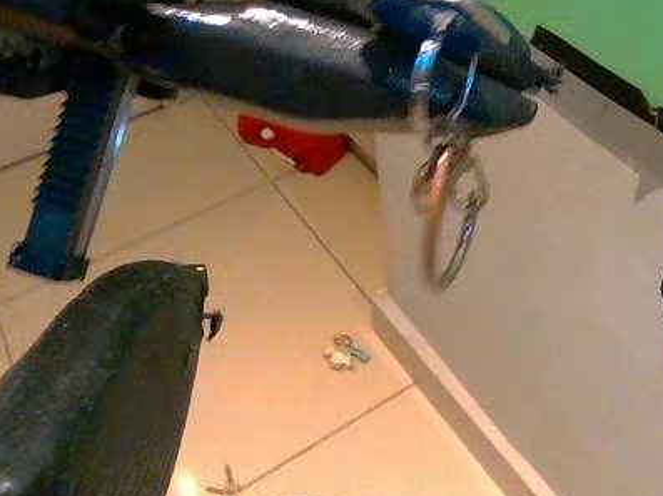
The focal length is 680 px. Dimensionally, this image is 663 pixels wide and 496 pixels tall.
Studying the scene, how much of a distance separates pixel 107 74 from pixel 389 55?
5.7 centimetres

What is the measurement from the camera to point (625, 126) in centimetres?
42.9

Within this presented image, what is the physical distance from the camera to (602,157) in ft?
1.521

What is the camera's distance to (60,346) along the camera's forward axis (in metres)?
0.073

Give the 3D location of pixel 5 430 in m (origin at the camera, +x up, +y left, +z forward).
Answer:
(-0.016, 0.030, 0.064)

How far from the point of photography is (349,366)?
1036 millimetres

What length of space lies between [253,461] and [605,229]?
65.8 cm

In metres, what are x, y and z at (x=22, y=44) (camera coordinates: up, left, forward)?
(0.037, 0.056, 0.124)

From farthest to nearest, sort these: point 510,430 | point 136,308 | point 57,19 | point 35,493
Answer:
1. point 510,430
2. point 57,19
3. point 136,308
4. point 35,493

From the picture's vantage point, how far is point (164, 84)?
13.3cm

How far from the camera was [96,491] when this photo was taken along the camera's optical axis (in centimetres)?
6.7

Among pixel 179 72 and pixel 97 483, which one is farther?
pixel 179 72

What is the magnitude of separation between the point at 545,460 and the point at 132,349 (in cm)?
80.6

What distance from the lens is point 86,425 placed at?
0.216ft

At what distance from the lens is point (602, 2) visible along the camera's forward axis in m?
0.392

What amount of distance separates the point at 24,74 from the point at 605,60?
37.4cm

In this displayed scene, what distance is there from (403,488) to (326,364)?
8.74 inches

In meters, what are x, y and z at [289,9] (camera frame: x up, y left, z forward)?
(0.044, 0.008, 0.122)

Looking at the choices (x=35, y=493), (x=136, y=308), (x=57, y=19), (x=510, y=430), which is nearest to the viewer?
(x=35, y=493)

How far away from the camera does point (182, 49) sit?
12.4cm

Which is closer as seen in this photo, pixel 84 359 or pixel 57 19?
pixel 84 359

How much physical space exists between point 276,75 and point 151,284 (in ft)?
0.164
